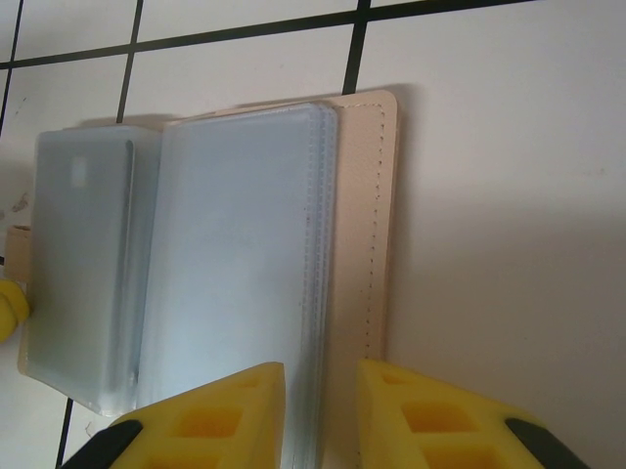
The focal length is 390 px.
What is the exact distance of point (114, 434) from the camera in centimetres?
6.1

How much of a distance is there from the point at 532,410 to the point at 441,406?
2.4 cm

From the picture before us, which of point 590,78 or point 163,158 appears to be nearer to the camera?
point 590,78

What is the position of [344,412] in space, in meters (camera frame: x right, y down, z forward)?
(0.008, 0.043, 0.095)

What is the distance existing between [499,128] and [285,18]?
74 millimetres

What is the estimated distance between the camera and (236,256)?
0.109 m

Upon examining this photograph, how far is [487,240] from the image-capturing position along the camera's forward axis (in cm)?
8.6

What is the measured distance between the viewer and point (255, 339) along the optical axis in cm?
10.5

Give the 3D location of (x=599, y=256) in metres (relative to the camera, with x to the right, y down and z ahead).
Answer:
(0.057, 0.004, 0.076)

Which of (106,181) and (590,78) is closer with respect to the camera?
(590,78)

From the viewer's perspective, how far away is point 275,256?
0.103 metres

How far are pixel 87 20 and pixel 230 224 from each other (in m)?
0.135

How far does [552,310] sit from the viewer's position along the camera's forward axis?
7.9cm

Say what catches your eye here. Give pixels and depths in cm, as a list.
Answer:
- card holder [245, 244]: 10.7 cm

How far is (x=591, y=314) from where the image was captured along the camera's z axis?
7.6cm

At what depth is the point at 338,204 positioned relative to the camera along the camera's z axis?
9.8cm

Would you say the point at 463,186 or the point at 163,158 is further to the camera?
the point at 163,158

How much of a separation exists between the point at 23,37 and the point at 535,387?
263 millimetres
